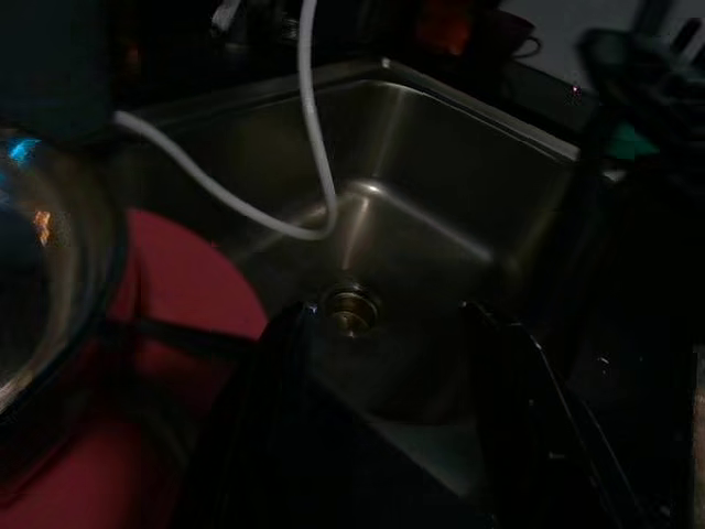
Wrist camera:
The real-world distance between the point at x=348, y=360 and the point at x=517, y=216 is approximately 32.7 centimeters.
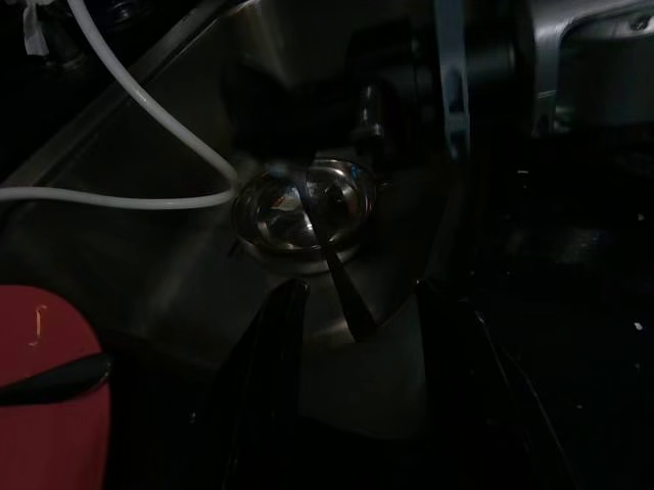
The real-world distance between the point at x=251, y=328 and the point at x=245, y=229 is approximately 38.5 centimeters.
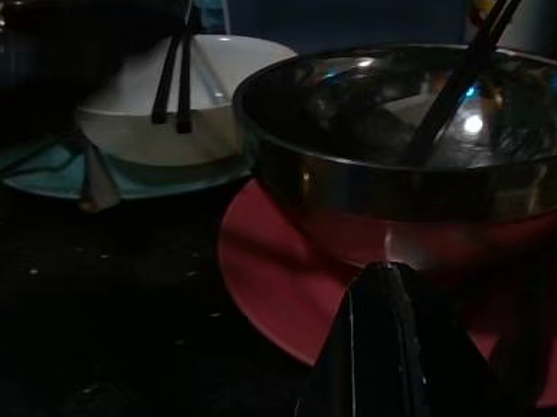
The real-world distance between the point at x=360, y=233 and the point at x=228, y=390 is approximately 7.8 centimeters.
